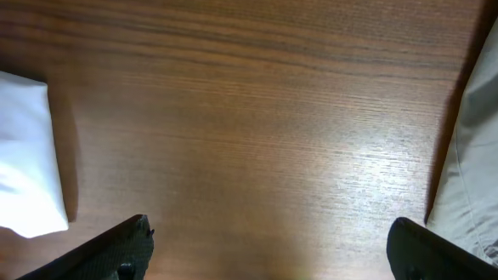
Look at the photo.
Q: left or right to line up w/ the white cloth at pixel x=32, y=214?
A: left
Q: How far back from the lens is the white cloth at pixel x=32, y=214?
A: 26.3 cm
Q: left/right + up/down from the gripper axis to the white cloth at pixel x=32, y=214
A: left 22.9 cm / down 11.3 cm
